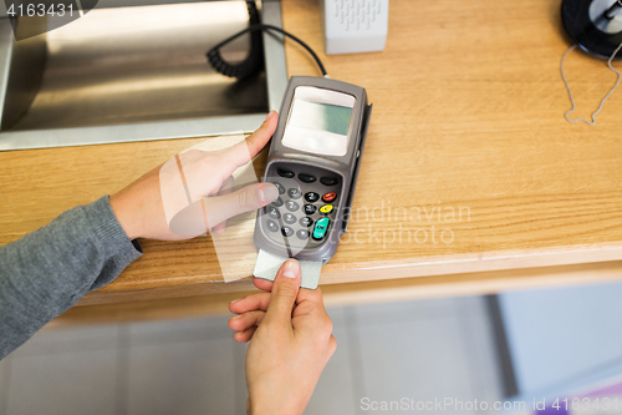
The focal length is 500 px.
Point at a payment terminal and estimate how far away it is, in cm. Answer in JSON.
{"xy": [314, 168], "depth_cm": 43.0}
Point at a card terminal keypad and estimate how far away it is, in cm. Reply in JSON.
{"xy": [301, 205], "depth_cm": 43.1}
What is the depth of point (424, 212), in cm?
44.9
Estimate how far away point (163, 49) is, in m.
0.621
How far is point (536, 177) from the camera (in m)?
0.462
